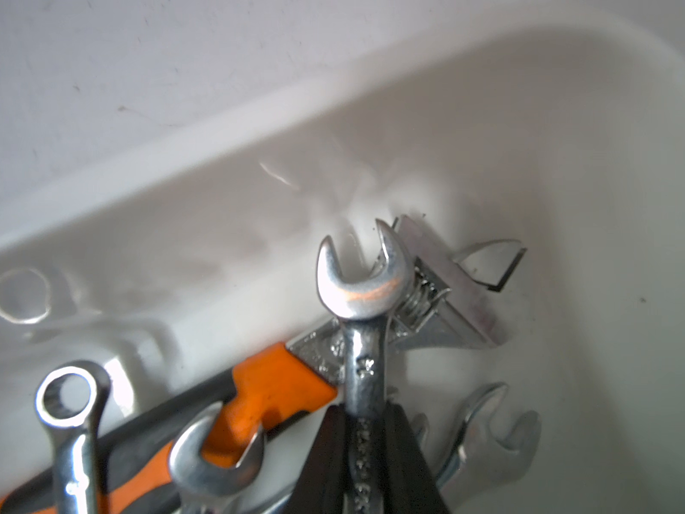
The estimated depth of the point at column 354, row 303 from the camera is 9 centimeters.
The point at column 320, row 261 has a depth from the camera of 9 centimeters.
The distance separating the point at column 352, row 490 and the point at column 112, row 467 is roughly 6 centimeters.
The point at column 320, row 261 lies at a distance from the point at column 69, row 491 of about 8 centimeters.
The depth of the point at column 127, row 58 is 10 centimeters.
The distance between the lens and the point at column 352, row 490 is 8 centimeters.
